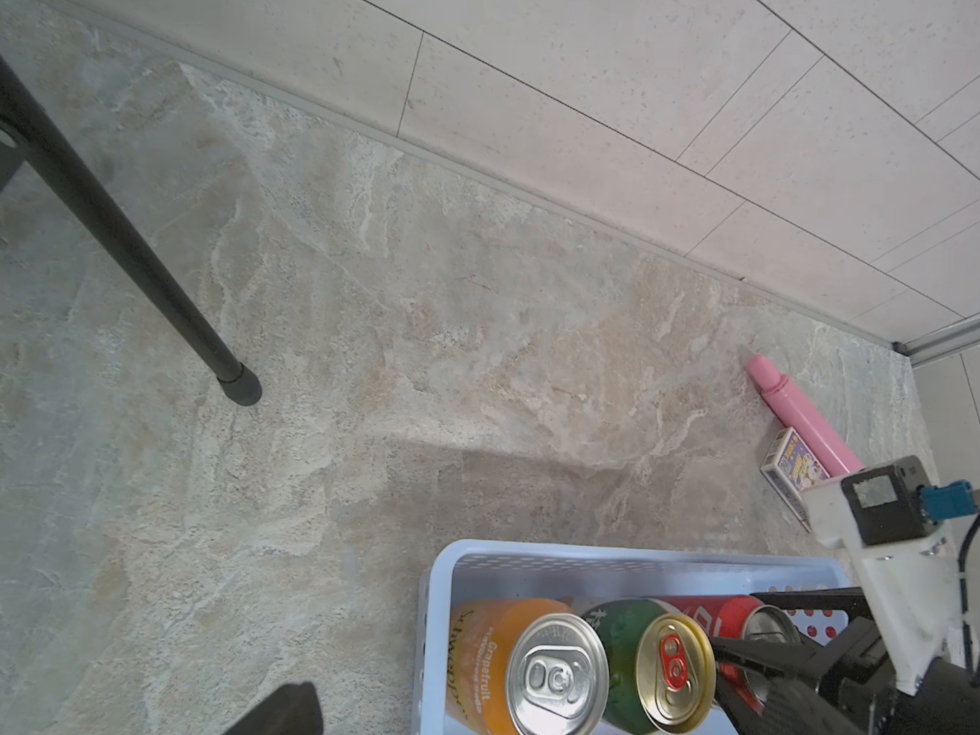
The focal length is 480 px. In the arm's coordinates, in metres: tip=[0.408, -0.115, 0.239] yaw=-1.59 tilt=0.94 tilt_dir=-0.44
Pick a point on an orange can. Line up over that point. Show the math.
Orange can: at (528, 657)
Going straight down, the gripper lands at: (356, 647)
Gap right in the picture: about 0.053 m
Gap up in the picture: about -0.001 m
Picture right, in the arm's axes = (cos(yaw), sin(yaw)) = (cos(-1.59), sin(-1.59)) = (-0.019, -1.000)
Picture up, in the arm's axes = (-sin(yaw), cos(yaw)) = (1.000, -0.019)
Move = gap right * picture right + gap up * picture up = 0.053 * (-0.019, -1.000) + (-0.001) * (1.000, -0.019) = (-0.002, -0.053) m
Goal = tip + move = (0.408, -0.115) + (-0.002, -0.053) = (0.406, -0.168) m
Length of the move = sqrt((-0.002)^2 + (-0.053)^2) = 0.053 m
Lined up before the move (within 0.02 m)? 0.053 >= 0.02, so no
